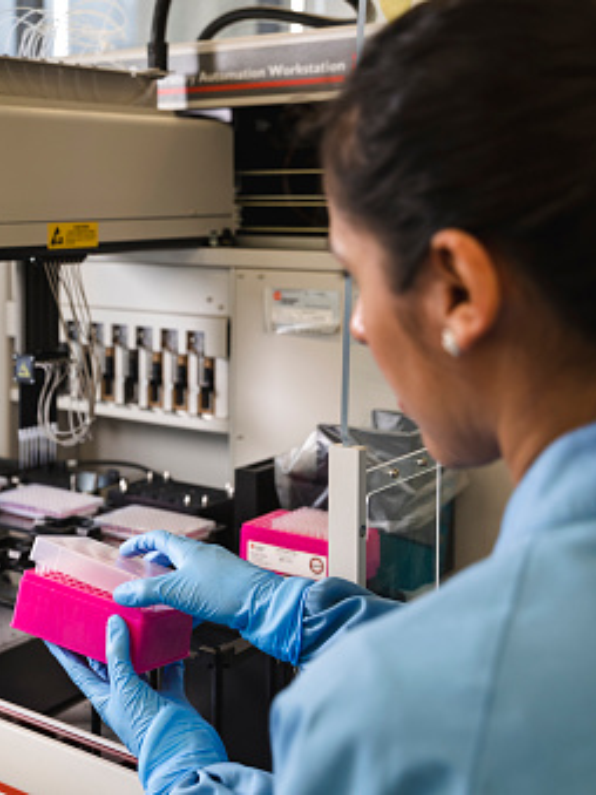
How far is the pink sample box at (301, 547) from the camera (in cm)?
155.5
